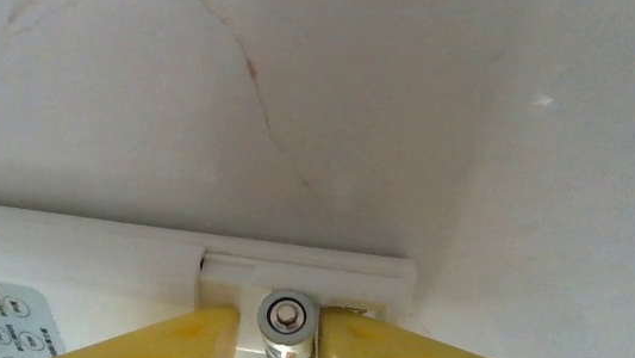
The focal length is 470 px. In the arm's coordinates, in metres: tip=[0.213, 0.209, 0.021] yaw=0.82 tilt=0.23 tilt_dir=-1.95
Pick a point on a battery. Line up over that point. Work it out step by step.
Battery: at (287, 314)
Spot straight below the gripper: (274, 327)
Error right in the picture ≈ 0.003 m
Error up in the picture ≈ 0.011 m
Picture right, in the arm's axes = (cos(yaw), sin(yaw)) = (cos(0.82), sin(0.82)) = (0.682, 0.731)
Picture up, in the arm's axes = (-sin(yaw), cos(yaw)) = (-0.731, 0.682)
Move = error right * picture right + error up * picture up = 0.003 * (0.682, 0.731) + 0.011 * (-0.731, 0.682) = (-0.006, 0.010) m
Goal = tip + move = (0.213, 0.209) + (-0.006, 0.010) = (0.207, 0.219) m
Length of the move = sqrt((-0.006)^2 + 0.010^2) = 0.012 m
Lined up before moving (within 0.02 m)? 0.012 < 0.02, so yes
